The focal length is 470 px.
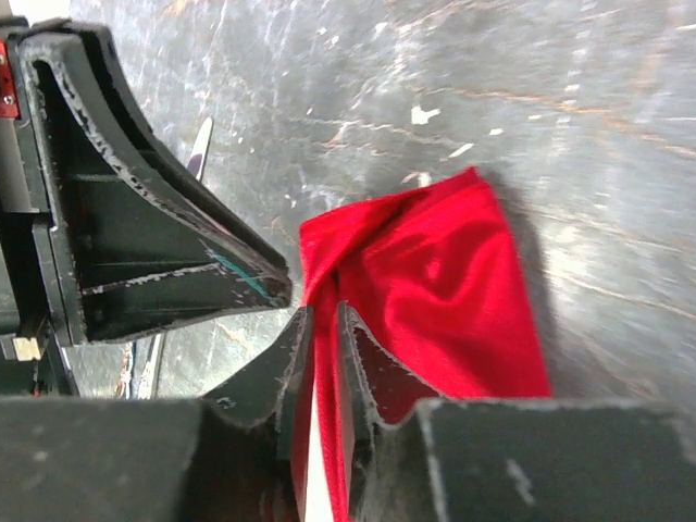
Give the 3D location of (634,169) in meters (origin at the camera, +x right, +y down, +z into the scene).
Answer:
(0.076, -0.024, 0.127)

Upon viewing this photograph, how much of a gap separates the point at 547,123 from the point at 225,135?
180 millimetres

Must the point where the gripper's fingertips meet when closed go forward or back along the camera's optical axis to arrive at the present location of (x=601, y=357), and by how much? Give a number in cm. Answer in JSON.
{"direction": "back", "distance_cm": 1.9}

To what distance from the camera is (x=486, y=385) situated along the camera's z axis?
0.138 m

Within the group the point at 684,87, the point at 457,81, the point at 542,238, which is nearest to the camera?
the point at 684,87

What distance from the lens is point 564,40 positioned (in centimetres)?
14.1

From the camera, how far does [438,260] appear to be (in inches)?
5.95

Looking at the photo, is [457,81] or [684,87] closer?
[684,87]

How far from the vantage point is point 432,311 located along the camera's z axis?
15.1 cm

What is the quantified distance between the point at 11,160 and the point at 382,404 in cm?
12.4

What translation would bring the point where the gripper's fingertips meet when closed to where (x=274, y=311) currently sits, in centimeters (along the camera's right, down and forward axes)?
(-2.9, 0.7, 7.9)

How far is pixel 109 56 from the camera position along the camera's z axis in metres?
0.160

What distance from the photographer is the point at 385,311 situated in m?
0.161

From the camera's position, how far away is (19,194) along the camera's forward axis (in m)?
0.132

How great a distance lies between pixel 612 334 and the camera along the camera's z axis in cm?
12.9

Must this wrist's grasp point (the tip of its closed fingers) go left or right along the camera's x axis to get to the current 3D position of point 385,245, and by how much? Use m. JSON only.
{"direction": "right", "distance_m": 0.020}

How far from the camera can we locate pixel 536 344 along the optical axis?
13.8cm

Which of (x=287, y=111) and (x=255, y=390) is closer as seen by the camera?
(x=255, y=390)

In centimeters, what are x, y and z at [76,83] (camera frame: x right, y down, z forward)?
(-7.4, -4.8, 12.4)

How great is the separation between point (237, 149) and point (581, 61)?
174 millimetres

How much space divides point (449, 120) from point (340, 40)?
7.2 cm

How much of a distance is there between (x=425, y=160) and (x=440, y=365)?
74mm

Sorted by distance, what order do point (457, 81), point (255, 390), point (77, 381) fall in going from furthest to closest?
point (77, 381)
point (457, 81)
point (255, 390)

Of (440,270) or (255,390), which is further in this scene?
(440,270)

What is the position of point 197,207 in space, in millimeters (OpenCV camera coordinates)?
(-59, -21, 183)

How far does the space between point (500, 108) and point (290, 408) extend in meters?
0.121

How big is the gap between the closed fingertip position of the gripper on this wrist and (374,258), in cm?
2.7
